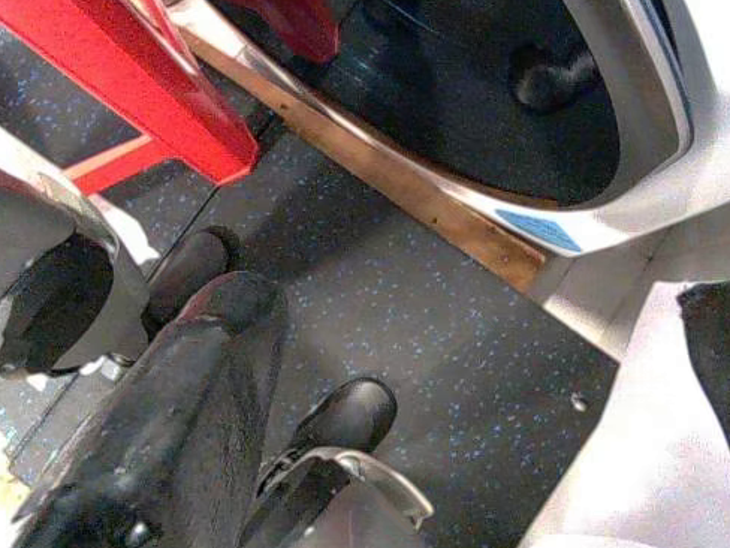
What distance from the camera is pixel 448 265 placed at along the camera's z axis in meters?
0.669

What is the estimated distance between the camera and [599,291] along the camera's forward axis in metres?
0.825

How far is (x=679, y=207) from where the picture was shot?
0.389 meters

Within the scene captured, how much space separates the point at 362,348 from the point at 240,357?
59.7 centimetres

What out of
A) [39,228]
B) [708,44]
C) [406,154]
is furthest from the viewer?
[406,154]

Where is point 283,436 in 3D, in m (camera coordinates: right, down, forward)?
(-0.088, 0.175, 0.664)

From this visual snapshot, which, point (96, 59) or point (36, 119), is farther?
point (36, 119)

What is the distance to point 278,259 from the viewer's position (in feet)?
2.239

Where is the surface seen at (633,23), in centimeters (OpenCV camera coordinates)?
(9.5, -8.8, 20.2)

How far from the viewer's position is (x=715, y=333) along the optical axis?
0.091m

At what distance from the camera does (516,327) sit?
0.655 metres

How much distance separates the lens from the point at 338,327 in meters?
0.669

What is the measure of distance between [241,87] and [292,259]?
224mm

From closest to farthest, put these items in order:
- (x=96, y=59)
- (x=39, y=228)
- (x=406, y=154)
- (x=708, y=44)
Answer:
(x=708, y=44)
(x=39, y=228)
(x=96, y=59)
(x=406, y=154)

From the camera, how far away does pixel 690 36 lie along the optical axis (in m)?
0.226

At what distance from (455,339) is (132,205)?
39.9 centimetres

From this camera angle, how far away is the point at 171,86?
512 millimetres

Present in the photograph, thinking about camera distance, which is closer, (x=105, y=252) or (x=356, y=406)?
(x=105, y=252)

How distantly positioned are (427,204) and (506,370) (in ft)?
0.745

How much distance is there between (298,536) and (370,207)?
47.0 centimetres

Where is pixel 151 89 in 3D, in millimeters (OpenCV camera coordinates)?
(-176, -153, 495)

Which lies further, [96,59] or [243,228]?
[243,228]

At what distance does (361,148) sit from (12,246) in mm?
532
